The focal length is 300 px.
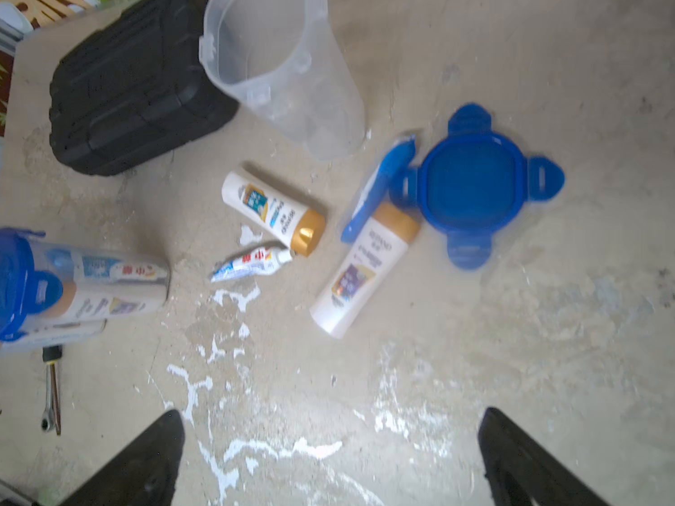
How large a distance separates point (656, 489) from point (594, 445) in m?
0.038

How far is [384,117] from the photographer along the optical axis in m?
0.296

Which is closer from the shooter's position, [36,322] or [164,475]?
[164,475]

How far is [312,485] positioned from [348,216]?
246 mm

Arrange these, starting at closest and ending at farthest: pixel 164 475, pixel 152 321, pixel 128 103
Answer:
pixel 164 475 → pixel 128 103 → pixel 152 321

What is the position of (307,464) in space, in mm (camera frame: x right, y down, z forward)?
(-30, 192, 295)

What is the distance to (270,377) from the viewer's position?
1.036ft

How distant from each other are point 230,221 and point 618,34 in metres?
0.375

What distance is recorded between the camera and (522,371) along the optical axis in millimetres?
242

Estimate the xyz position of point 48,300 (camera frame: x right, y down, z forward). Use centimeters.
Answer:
(-24.4, 3.8, 24.8)

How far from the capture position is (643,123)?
22.9 centimetres

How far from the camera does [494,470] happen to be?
0.292 ft

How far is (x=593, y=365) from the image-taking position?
228 millimetres

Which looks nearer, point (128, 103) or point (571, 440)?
point (571, 440)

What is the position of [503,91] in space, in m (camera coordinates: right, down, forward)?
(0.140, -0.127, 0.262)

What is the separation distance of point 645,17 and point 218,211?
406 mm

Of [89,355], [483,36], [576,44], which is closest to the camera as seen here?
[576,44]

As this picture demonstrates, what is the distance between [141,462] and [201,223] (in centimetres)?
32.2

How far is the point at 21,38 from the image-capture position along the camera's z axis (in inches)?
22.80

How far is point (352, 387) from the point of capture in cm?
28.6

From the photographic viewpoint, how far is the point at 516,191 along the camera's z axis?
0.245 meters

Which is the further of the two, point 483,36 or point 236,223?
point 236,223

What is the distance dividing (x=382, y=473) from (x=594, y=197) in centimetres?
27.1
